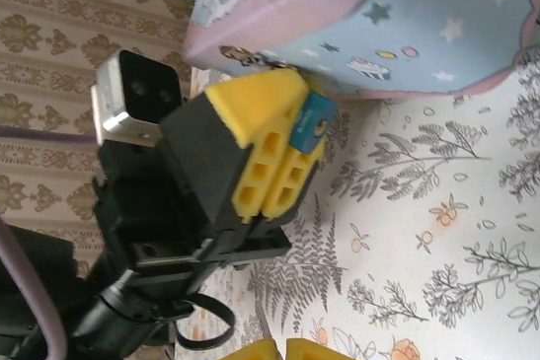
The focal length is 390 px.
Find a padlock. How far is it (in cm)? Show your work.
Position in the image: (310, 123)
Edge pixels: (299, 150), (325, 98)
Apparent span = √((325 - 299)² + (150 - 98)²) = 58 px
Real span ≈ 2.3 cm
Depth = focal length × real span / apparent span = 390 × 2.3 / 58 = 15.5 cm
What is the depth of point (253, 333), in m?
0.348
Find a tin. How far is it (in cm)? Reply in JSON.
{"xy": [392, 25], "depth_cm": 11.0}
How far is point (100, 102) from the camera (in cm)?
20.9
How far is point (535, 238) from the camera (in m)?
0.129
